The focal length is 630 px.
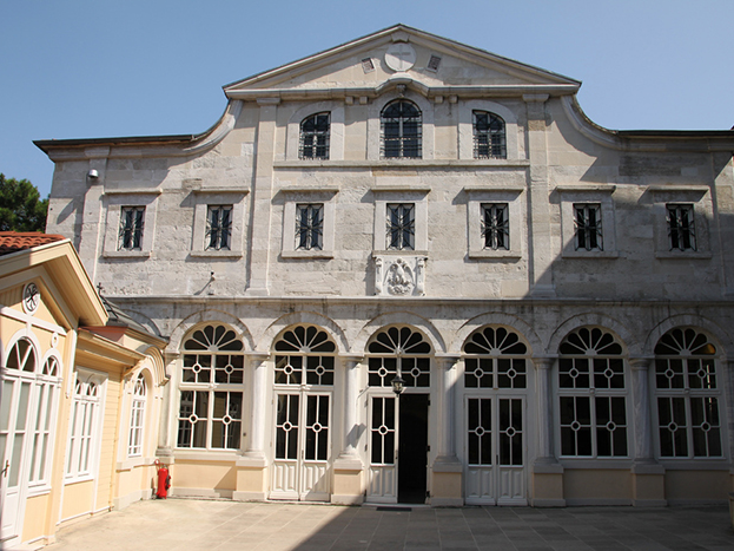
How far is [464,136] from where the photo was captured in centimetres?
1526

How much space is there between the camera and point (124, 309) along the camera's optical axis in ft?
48.1

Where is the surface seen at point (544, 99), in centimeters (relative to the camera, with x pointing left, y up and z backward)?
(-431, 426, -1532)

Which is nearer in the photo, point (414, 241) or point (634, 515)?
point (634, 515)

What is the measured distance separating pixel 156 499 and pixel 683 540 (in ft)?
33.4

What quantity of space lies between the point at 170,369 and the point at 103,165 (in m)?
5.39

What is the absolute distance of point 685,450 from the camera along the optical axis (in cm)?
1373

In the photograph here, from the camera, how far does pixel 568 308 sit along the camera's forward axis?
1414 centimetres

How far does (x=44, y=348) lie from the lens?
29.7 ft

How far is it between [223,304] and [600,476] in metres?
9.11

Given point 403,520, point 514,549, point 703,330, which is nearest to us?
point 514,549

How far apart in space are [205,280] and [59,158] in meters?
5.01

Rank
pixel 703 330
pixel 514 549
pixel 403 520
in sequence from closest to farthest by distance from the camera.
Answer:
pixel 514 549
pixel 403 520
pixel 703 330

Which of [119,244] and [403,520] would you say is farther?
[119,244]

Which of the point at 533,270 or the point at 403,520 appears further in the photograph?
the point at 533,270

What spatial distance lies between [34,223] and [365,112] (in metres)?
20.8

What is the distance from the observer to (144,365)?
13.2 m

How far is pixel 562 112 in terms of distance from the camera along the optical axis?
15324 mm

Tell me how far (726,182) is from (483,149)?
5697 mm

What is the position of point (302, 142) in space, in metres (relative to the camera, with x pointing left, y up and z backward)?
(1.60, 3.28, -15.58)

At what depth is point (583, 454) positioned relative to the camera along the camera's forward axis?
13.7m

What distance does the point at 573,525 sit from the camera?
37.5 ft

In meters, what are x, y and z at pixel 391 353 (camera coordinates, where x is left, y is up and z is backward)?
(-0.56, -1.75, -14.25)
